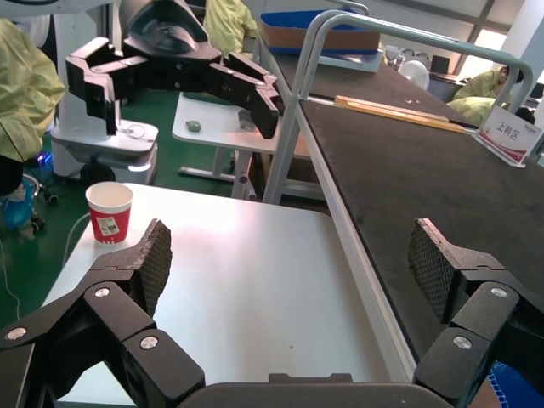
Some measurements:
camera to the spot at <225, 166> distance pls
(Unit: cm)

233.7 cm

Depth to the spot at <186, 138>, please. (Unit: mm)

1205 mm

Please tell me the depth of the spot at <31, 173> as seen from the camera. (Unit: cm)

190.6 cm

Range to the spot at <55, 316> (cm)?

9.1 cm

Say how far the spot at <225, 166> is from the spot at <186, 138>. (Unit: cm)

113.3 cm

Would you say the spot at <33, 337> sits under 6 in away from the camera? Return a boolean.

true

